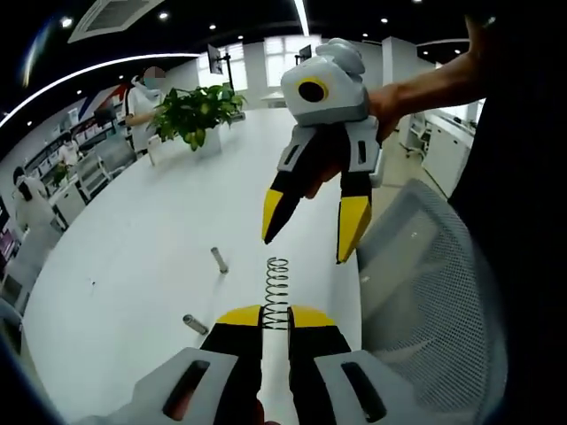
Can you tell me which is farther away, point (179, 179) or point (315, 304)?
point (179, 179)

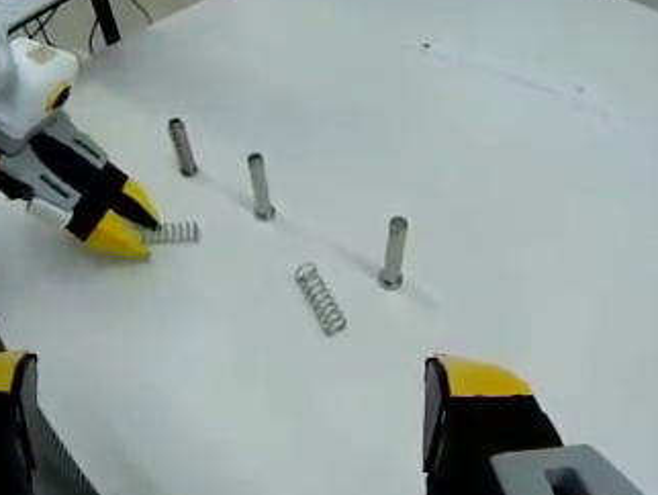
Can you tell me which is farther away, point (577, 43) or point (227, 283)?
point (577, 43)

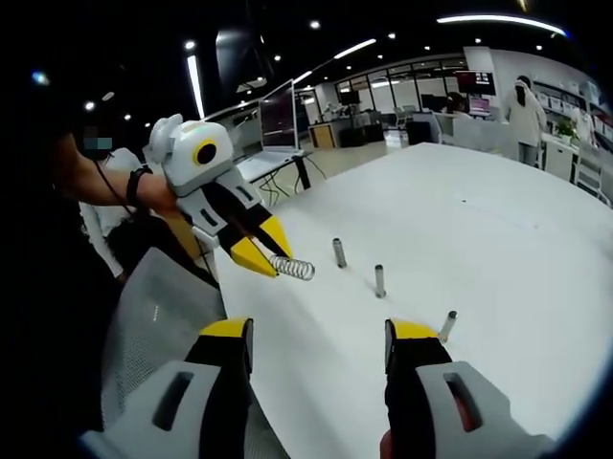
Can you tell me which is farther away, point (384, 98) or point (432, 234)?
point (384, 98)

